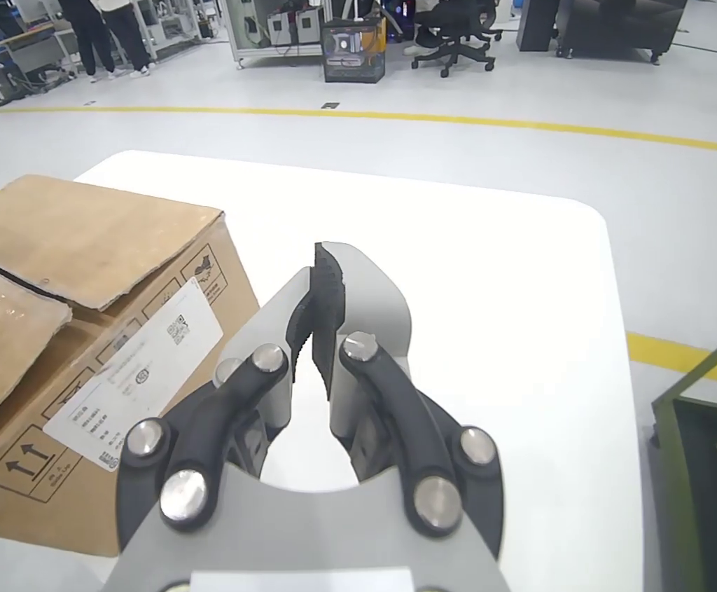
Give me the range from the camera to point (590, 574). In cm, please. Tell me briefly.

Point (590, 574) sits 23.6 cm from the camera.

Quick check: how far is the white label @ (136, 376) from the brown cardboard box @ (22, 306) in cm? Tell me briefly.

The estimated distance from the brown cardboard box @ (22, 306) to the white label @ (136, 376) is 8.3 cm.

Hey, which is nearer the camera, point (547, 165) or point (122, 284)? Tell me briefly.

In the depth comparison of point (547, 165) and point (122, 284), the closer one is point (122, 284).

